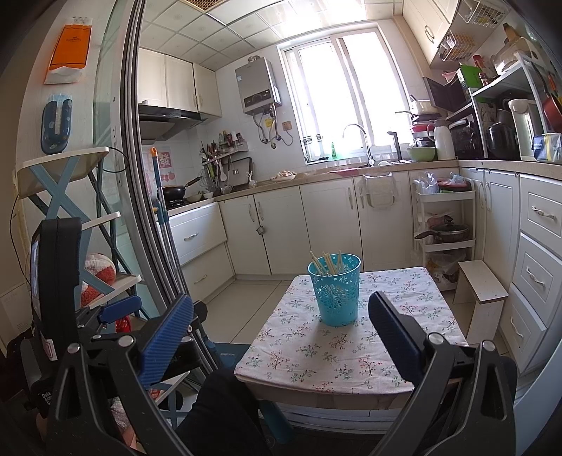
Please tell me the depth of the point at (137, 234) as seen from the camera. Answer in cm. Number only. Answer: 50.9
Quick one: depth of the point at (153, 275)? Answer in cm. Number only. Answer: 54.6
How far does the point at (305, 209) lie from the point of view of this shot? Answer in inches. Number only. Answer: 58.1
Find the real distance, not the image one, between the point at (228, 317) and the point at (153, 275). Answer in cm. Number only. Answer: 93.2
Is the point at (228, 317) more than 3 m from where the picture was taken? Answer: Nope.
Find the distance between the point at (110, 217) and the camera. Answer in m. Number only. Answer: 0.374
